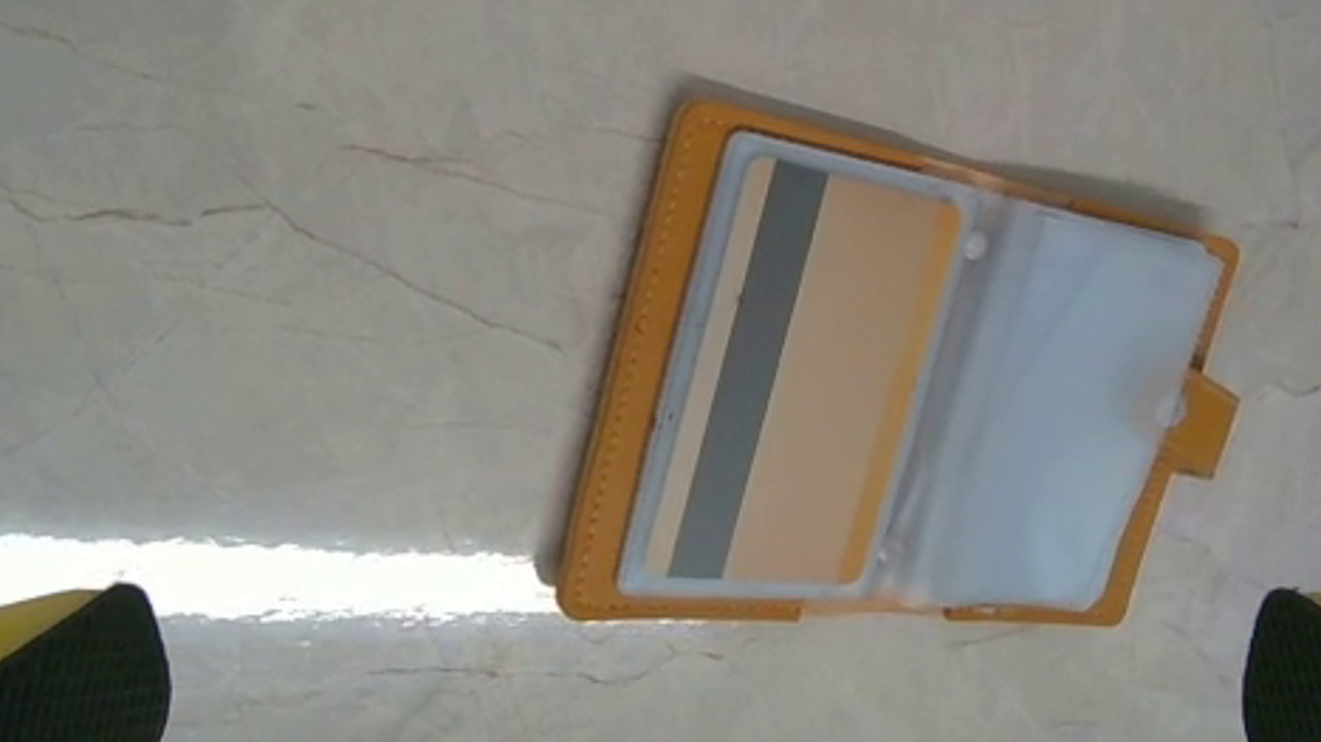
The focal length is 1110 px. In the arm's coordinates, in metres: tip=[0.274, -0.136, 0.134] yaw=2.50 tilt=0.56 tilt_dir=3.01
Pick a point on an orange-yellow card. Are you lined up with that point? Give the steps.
Orange-yellow card: pixel (839, 385)
Spot straight below the gripper: (381, 323)
Error right in the picture ≈ 0.090 m
Error up in the picture ≈ -0.023 m
Picture right, in the arm's axes = (cos(yaw), sin(yaw)) = (cos(2.50), sin(2.50)) = (-0.801, 0.598)
Picture up, in the arm's axes = (-sin(yaw), cos(yaw)) = (-0.598, -0.801)
Move = error right × picture right + error up × picture up = 0.090 × (-0.801, 0.598) + (-0.023) × (-0.598, -0.801) = (-0.058, 0.072) m
Target = tip + move = (0.274, -0.136) + (-0.058, 0.072) = (0.216, -0.064) m
Length of the move = √((-0.058)² + 0.072²) = 0.092 m
Lined up (within 0.02 m)? 0.092 ≥ 0.02, so no
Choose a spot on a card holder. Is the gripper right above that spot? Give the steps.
Card holder: pixel (1093, 368)
Spot straight below the gripper: (381, 323)
Error right in the picture ≈ 0.155 m
Error up in the picture ≈ -0.028 m
Picture right, in the arm's axes = (cos(yaw), sin(yaw)) = (cos(2.50), sin(2.50)) = (-0.801, 0.598)
Picture up, in the arm's axes = (-sin(yaw), cos(yaw)) = (-0.598, -0.801)
Move = error right × picture right + error up × picture up = 0.155 × (-0.801, 0.598) + (-0.028) × (-0.598, -0.801) = (-0.107, 0.115) m
Target = tip + move = (0.274, -0.136) + (-0.107, 0.115) = (0.167, -0.021) m
Length of the move = √((-0.107)² + 0.115²) = 0.157 m
Lined up (within 0.02 m)? 0.157 ≥ 0.02, so no
